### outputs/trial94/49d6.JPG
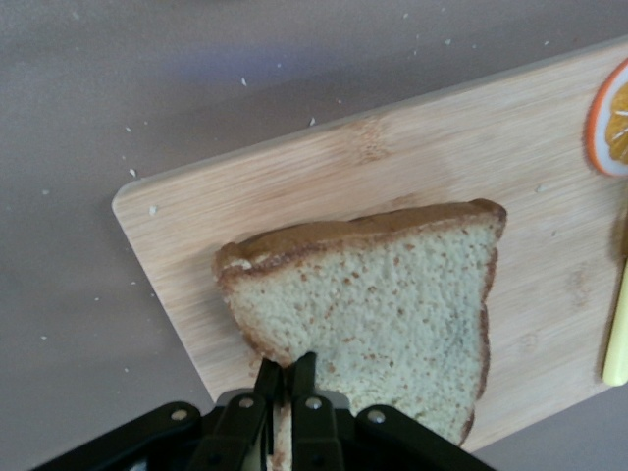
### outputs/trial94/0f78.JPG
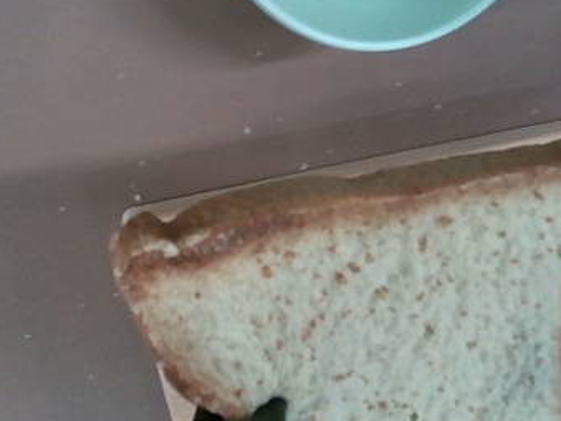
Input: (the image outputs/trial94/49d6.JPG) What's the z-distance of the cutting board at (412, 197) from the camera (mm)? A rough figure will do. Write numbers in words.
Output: One hundred sixty-five millimetres.
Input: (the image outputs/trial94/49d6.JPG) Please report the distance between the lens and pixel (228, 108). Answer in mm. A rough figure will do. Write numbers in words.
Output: One hundred forty-five millimetres.
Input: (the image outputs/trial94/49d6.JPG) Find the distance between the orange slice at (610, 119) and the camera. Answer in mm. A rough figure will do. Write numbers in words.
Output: One hundred seventy-two millimetres.
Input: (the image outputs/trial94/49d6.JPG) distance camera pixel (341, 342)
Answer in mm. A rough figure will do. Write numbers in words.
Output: One hundred fifty-two millimetres.
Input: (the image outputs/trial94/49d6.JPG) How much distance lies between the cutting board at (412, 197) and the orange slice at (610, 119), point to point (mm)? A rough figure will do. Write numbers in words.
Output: One hundred millimetres.
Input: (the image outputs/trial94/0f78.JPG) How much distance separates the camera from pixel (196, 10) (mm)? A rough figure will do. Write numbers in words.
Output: Two hundred forty-seven millimetres.
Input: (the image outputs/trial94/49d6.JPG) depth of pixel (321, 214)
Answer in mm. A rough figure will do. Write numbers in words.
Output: One hundred fifty-six millimetres.
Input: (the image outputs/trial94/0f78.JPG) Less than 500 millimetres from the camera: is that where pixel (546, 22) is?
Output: Yes.
